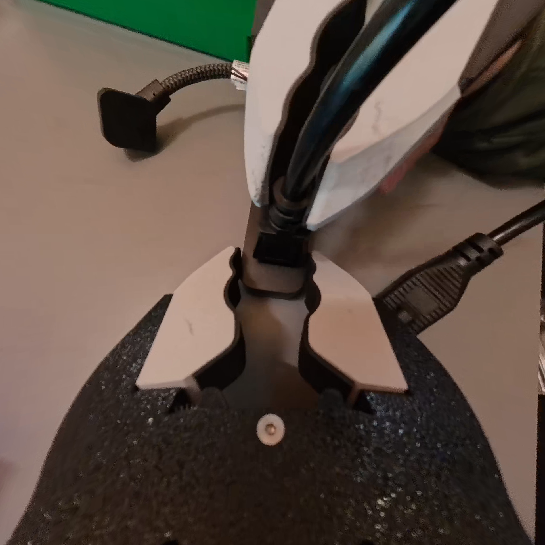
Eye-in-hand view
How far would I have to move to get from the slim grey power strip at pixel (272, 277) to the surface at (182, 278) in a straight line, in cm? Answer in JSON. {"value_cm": 6}
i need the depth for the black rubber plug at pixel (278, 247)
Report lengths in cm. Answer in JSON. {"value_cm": 12}
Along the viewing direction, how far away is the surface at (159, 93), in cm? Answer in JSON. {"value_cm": 16}
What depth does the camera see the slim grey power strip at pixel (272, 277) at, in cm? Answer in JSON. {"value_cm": 13}
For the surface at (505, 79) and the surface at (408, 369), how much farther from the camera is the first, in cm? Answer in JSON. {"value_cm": 6}
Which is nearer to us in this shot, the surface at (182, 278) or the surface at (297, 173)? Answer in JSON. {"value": "surface at (297, 173)"}
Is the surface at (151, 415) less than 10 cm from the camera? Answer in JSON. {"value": true}
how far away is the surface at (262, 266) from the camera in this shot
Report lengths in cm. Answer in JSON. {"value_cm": 13}
